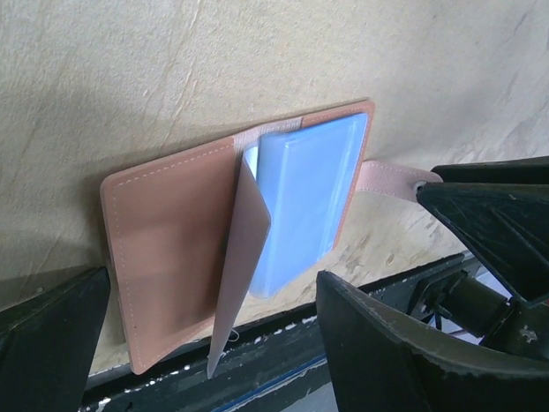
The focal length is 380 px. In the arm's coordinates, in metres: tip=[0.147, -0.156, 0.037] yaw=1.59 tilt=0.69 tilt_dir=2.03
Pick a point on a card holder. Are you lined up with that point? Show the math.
Card holder: pixel (187, 220)
Spot straight below the gripper: (182, 250)
Gap right in the picture: about 0.003 m
Gap up in the picture: about 0.015 m
Picture right, in the arm's axes = (cos(yaw), sin(yaw)) = (cos(1.59), sin(1.59)) = (-0.019, 1.000)
Picture up, in the arm's axes = (-sin(yaw), cos(yaw)) = (-1.000, -0.019)
Move = gap right * picture right + gap up * picture up = 0.003 * (-0.019, 1.000) + 0.015 * (-1.000, -0.019) = (-0.015, 0.003) m
New position = tip + move = (0.147, -0.156) + (-0.015, 0.003) = (0.132, -0.153) m
Length of the move = sqrt((-0.015)^2 + 0.003^2) = 0.015 m
Lined up (within 0.02 m)? 0.015 < 0.02, so yes
